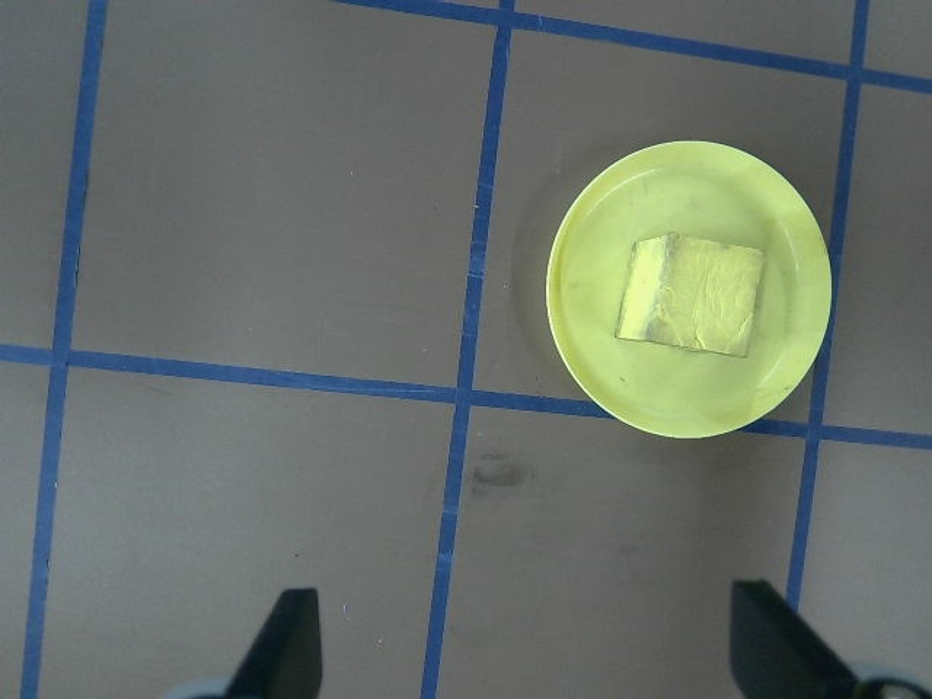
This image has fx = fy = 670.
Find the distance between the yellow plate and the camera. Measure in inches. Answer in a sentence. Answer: The yellow plate sits 17 inches from the camera.
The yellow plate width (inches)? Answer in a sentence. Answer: The physical width of the yellow plate comes out to 7 inches.
